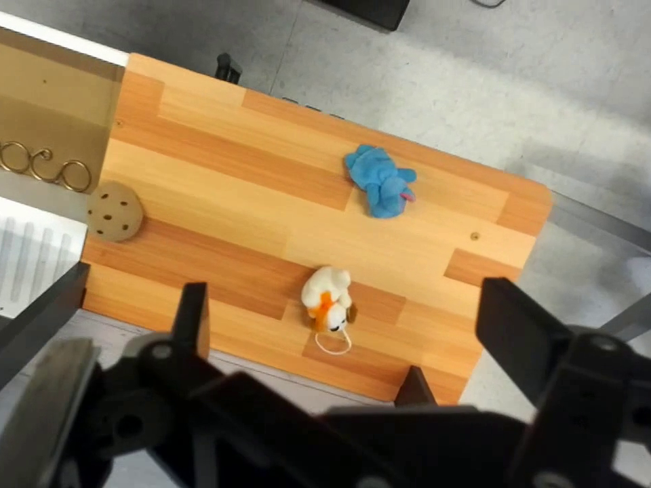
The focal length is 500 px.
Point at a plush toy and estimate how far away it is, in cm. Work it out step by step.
Pixel: (380, 178)
Endpoints: (367, 145), (402, 211)
Size in pixels = sqrt((402 - 367)^2 + (211 - 145)^2) = 75 px
True size: about 6.7 cm
Distance = focal length * true size / size in pixels = 500 * 6.7 / 75 = 44.7 cm
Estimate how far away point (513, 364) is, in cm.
13.5
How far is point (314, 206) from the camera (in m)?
0.46
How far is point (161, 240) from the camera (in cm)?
47.5
